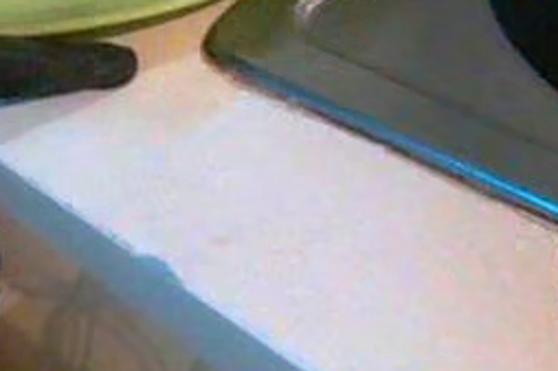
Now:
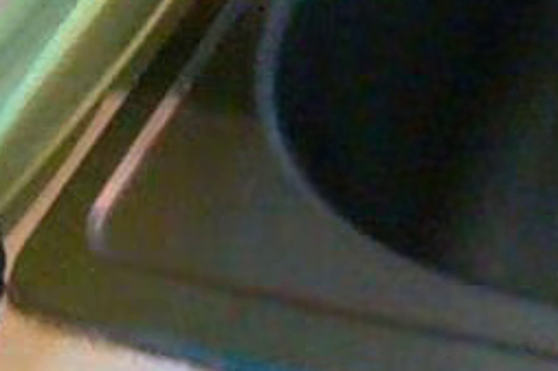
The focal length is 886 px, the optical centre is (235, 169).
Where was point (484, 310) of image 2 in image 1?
out of view
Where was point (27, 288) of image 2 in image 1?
[225, 48]
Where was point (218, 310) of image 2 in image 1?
[423, 109]
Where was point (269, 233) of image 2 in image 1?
[474, 64]
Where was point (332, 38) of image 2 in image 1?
out of view
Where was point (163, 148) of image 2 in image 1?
out of view
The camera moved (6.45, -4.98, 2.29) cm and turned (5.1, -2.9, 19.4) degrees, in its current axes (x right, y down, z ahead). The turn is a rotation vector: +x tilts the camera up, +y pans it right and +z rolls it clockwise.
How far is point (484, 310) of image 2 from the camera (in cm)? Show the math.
Same point in image 1: out of view, so can't triangulate
Depth by eye ≈ 19.5 cm
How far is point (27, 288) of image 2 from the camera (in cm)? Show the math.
Same point in image 1: (225, 48)
Lens distortion: small
Without the rotation = (225, 48) rotated by (-5.1, 2.9, -19.4) degrees = (243, 129)
Parallax in x = 243 - 27 = 216 px
Pixels from centre = 243 - 235 = 8 px
Depth = (focal length × move right - pixels from centre × move ahead) / parallax = (886 × 6.45 - 8 × 2.29) / 216 = (5714.7 - 18.32) / 216 = 5696.38 / 216 = 26.4 cm
